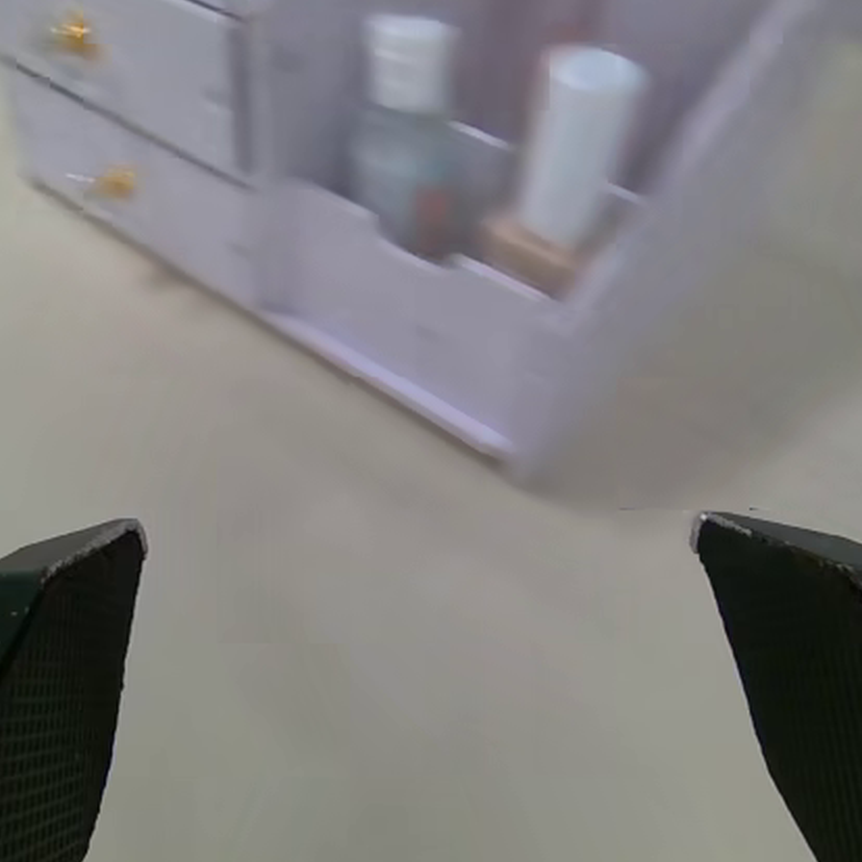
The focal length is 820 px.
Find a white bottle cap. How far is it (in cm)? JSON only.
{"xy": [413, 48], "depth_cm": 22.6}
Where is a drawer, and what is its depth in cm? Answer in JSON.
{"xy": [148, 55], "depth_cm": 26.4}
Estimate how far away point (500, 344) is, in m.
0.246
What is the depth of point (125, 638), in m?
0.093
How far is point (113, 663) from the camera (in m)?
0.088
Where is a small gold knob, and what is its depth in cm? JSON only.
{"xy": [69, 34], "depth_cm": 28.3}
